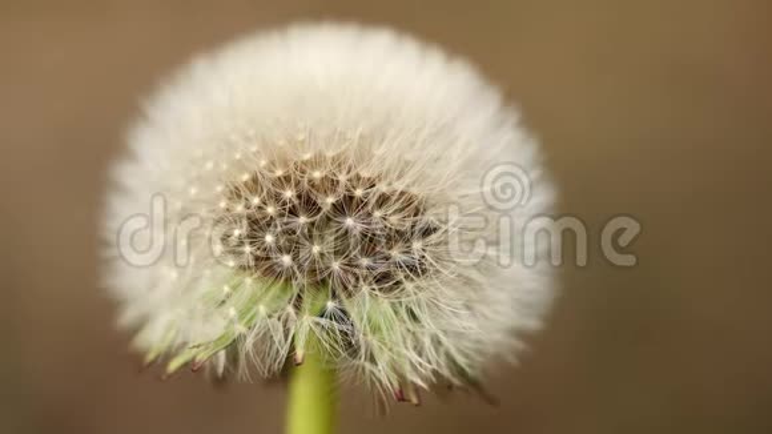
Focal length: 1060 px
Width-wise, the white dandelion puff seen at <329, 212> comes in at 4.4 cm.
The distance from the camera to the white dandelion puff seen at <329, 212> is 10.3 cm.
